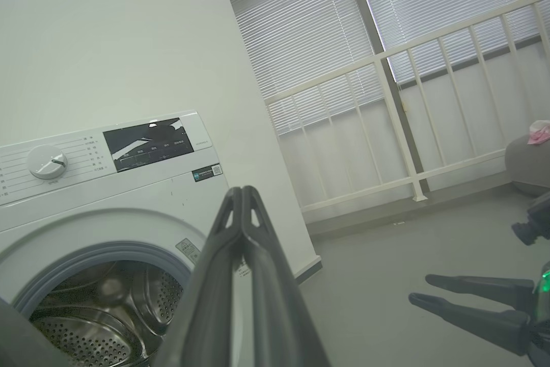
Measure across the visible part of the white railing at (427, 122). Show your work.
Actual span ≈ 88.9 cm
Opposite edges: (398, 46), (446, 172)
Span in pixels = √((446 - 398)² + (172 - 46)²) = 135 px
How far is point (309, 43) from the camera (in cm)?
167.6
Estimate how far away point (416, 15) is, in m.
1.49
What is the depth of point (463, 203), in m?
1.53
